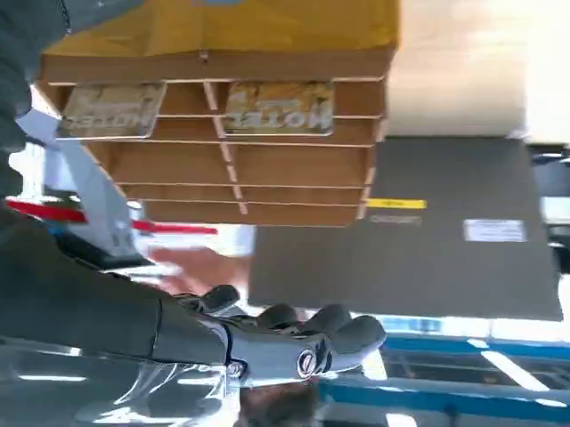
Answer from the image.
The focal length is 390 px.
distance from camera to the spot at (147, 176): 27.4cm
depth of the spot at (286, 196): 28.6cm
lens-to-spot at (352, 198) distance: 27.9cm
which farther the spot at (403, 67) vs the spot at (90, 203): the spot at (90, 203)
